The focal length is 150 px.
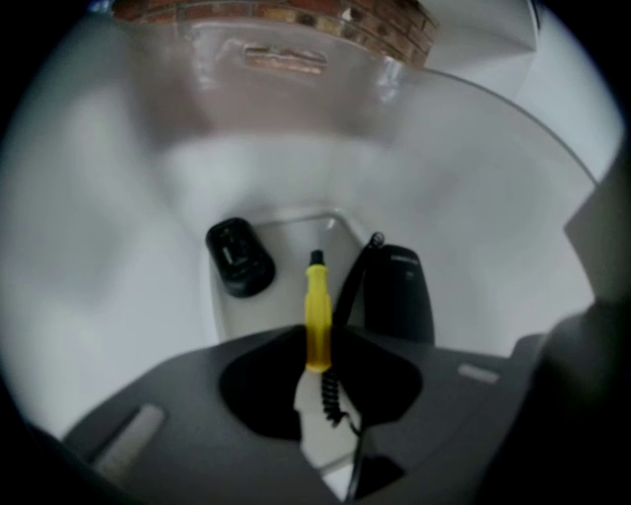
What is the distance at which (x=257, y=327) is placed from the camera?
13.3 centimetres

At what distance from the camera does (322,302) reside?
0.367 ft

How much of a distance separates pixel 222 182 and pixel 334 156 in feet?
0.480

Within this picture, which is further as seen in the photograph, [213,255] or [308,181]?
[308,181]

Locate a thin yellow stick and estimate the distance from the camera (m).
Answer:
[316, 310], 0.109 m

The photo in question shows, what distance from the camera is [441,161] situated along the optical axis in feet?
0.346

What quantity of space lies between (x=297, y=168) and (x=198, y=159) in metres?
0.115

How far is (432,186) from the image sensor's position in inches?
4.85

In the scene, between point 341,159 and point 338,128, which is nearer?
point 338,128

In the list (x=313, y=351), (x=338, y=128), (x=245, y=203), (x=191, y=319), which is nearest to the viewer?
(x=313, y=351)

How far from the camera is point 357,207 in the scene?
22.7 cm

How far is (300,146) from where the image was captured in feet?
0.504

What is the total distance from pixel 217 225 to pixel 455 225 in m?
0.256

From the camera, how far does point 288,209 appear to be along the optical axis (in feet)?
0.727

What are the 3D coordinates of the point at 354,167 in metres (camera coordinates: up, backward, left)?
(0.127, -0.196, -0.054)

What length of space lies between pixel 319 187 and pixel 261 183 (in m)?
0.087

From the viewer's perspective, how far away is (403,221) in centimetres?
16.6

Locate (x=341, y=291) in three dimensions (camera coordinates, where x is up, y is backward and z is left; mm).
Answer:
(-42, -163, -27)
